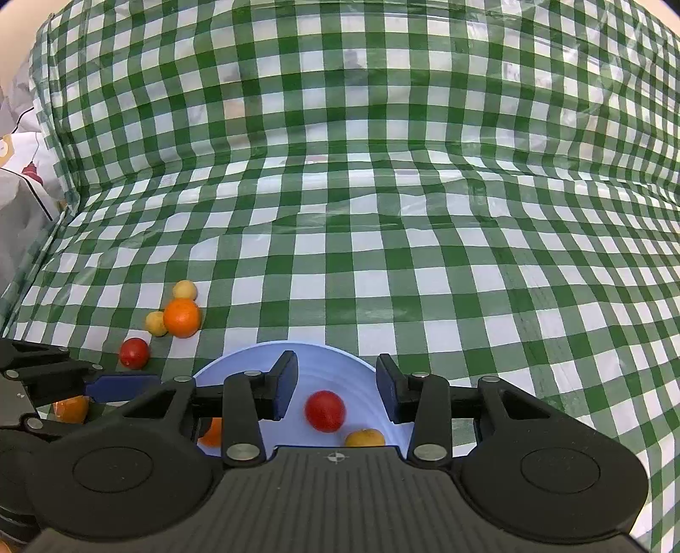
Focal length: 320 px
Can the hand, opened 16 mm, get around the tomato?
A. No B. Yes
A

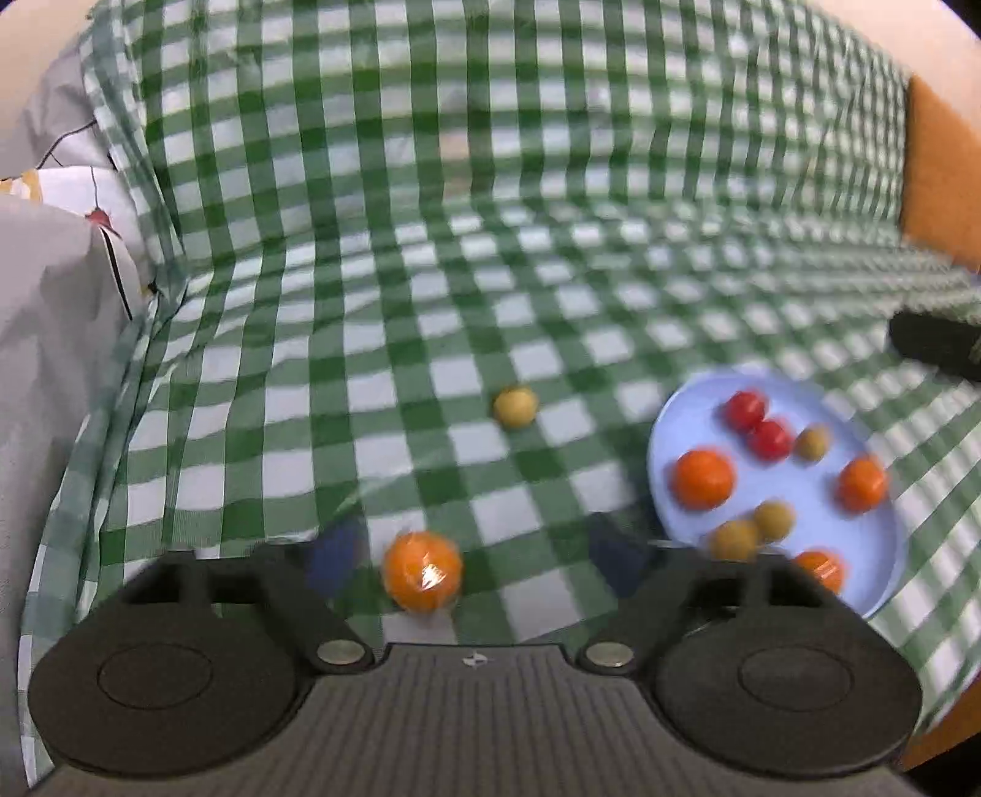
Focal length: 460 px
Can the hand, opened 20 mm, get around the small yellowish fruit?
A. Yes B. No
B

